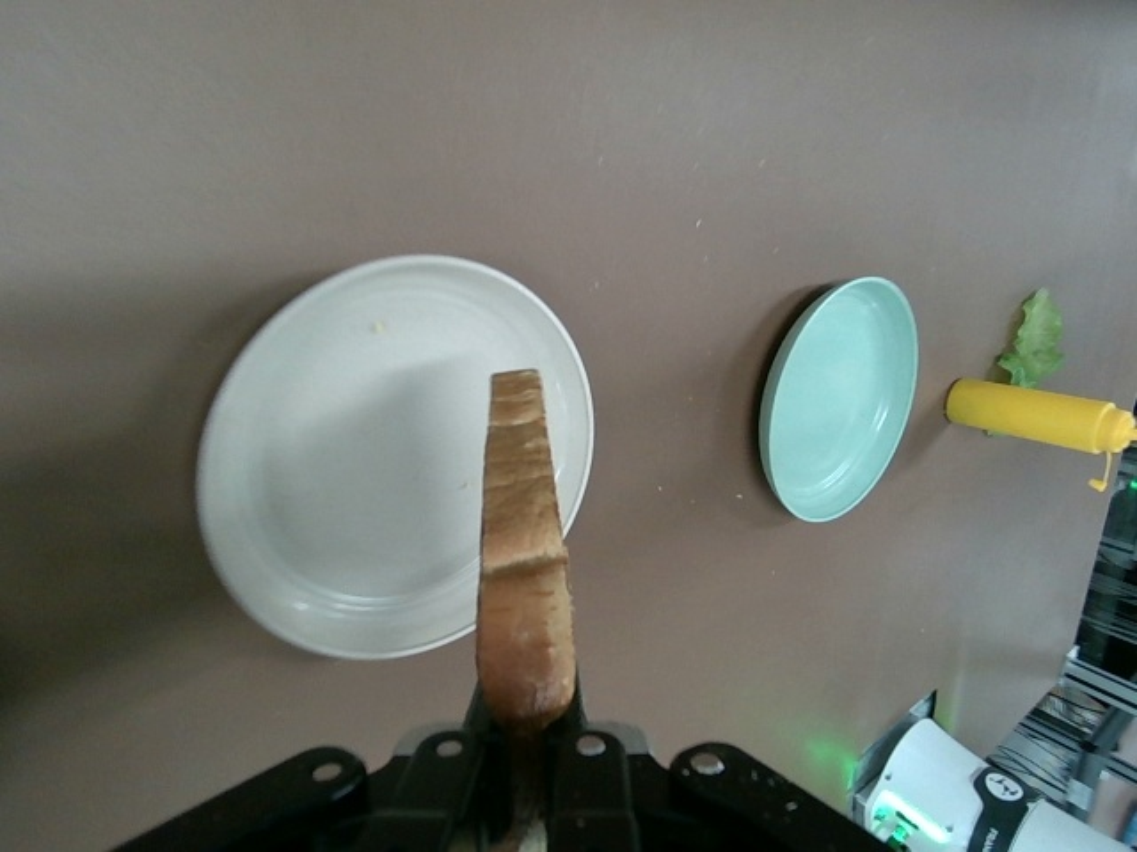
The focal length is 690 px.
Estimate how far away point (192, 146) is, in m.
0.27
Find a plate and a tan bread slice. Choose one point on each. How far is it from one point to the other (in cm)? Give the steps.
Plate: at (345, 435), depth ≈ 33.1 cm
Tan bread slice: at (526, 655), depth ≈ 12.5 cm
Offset across the image ≈ 10.9 cm
Depth offset = 33.1 - 12.5 = 20.6 cm
Total distance = √(offset across the image² + depth offset²) = √(10.9² + 20.6²) = 23.3 cm
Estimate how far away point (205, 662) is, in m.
0.32
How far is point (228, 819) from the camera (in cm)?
9.8
